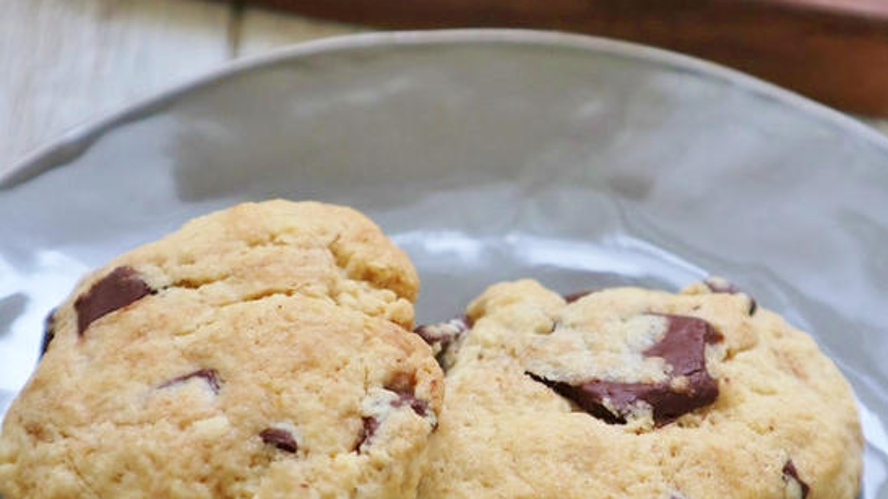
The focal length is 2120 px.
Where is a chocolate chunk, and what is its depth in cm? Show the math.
Location: (653, 395)
Edges: (578, 407), (719, 338)
Size in the image = √((719 - 578)² + (407 - 338)²) = 157 px
Real size ≈ 2.4 cm
Distance = focal length × real size / size in the image = 2120 × 2.4 / 157 = 32.4 cm
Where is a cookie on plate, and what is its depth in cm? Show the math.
Location: (630, 462)
Edges: (422, 478), (861, 442)
Size in the image = √((861 - 422)² + (478 - 442)²) = 440 px
Real size ≈ 6.6 cm
Distance = focal length × real size / size in the image = 2120 × 6.6 / 440 = 31.8 cm
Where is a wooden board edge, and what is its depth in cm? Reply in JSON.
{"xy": [533, 2], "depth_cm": 44.5}
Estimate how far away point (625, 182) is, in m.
0.390
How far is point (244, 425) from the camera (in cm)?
30.7
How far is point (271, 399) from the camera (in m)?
0.309
